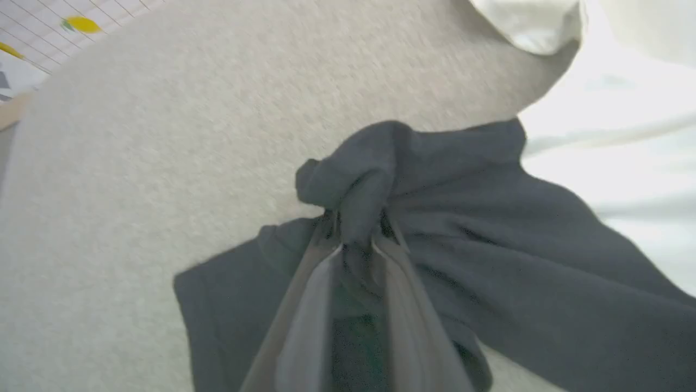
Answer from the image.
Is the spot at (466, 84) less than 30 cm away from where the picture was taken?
yes
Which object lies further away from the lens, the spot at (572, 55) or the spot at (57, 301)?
The spot at (57, 301), by depth.
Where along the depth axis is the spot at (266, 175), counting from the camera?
Close to 17.4 cm.
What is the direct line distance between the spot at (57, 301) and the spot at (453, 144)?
Just about 30.3 cm.
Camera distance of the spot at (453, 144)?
It's about 12.5 cm away.
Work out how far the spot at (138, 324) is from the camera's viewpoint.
Somewhere near 17.1 cm.
